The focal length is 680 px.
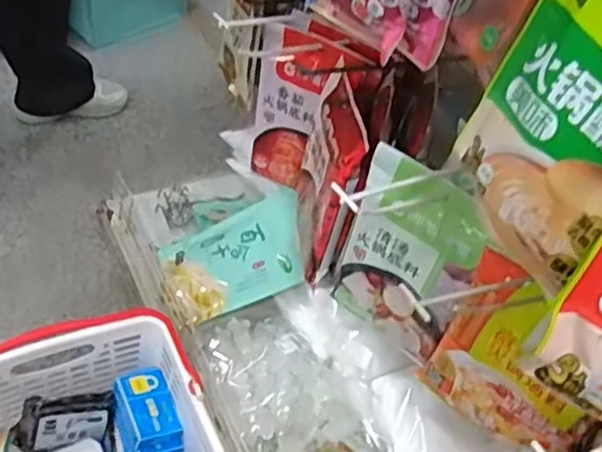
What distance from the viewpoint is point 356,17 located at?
0.569 m

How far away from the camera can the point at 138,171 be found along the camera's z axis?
142.1cm

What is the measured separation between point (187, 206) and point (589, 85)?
0.710 metres

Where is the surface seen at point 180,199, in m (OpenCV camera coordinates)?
(-0.191, -0.041, 1.052)

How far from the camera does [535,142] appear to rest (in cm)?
45.6

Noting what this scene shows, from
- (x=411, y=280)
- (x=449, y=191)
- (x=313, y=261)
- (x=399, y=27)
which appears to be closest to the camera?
(x=399, y=27)

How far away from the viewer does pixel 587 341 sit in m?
0.377

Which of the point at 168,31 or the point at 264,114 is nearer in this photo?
the point at 264,114

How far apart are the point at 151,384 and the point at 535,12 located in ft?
2.149

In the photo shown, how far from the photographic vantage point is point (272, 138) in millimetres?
912

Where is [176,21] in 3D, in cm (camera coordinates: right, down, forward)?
(-31.7, -51.3, 170.8)

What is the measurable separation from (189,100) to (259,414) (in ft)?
2.958

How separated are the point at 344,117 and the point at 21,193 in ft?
2.766

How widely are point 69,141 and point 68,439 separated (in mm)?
745

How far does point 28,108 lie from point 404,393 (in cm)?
99.8

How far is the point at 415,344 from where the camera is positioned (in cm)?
76.6

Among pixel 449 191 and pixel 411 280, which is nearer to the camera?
pixel 449 191

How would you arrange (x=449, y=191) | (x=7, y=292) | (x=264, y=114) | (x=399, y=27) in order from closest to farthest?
1. (x=399, y=27)
2. (x=449, y=191)
3. (x=264, y=114)
4. (x=7, y=292)

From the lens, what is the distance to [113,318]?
864mm

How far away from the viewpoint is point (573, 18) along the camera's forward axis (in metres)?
0.435

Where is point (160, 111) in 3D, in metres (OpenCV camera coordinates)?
(-0.317, -0.255, 1.508)

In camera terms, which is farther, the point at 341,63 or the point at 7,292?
the point at 7,292

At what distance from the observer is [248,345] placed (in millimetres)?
899
